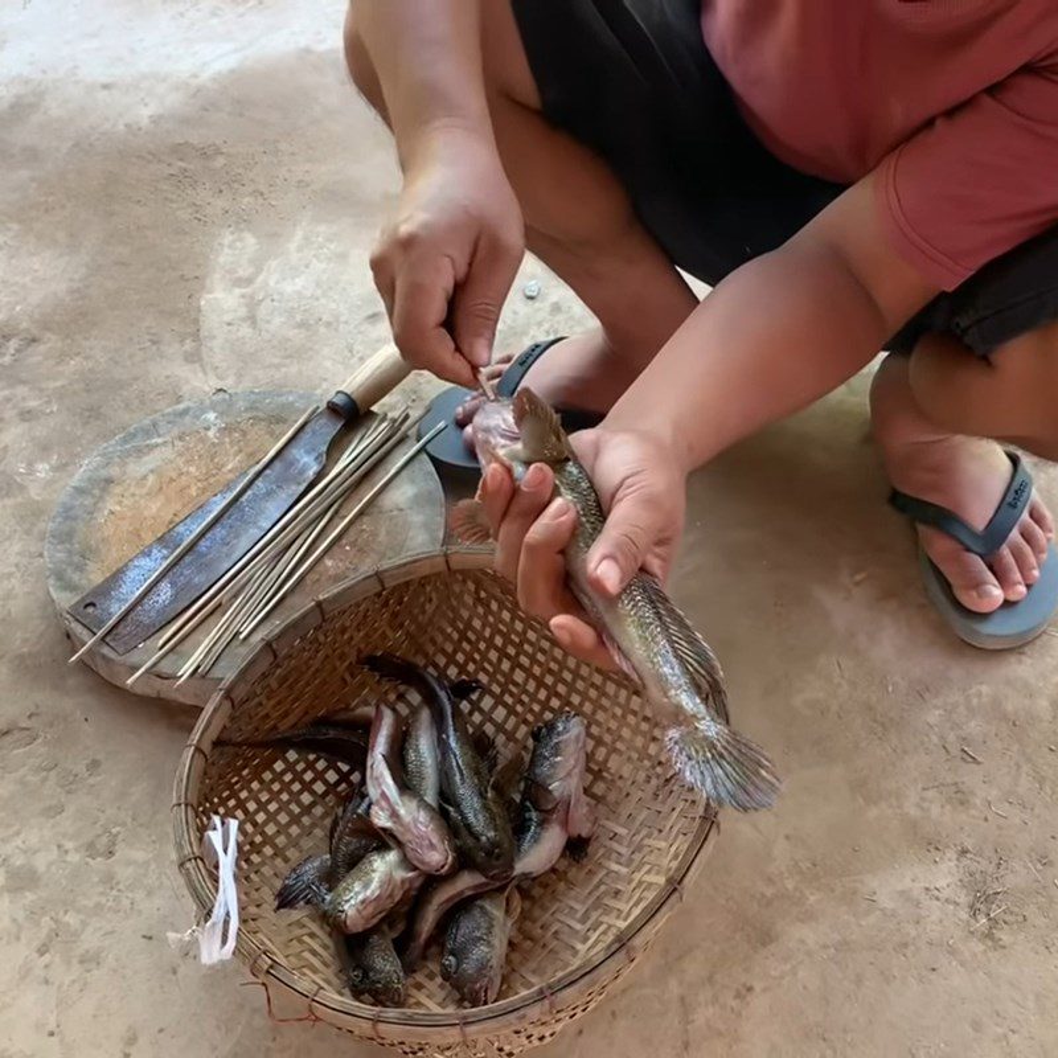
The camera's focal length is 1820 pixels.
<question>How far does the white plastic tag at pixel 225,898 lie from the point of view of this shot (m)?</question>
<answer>0.963 m</answer>
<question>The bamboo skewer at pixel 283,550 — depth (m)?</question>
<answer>1.215 m</answer>
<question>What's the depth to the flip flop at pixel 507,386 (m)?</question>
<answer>1.302 m</answer>
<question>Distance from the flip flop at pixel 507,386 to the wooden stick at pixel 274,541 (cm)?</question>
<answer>21.0 cm</answer>
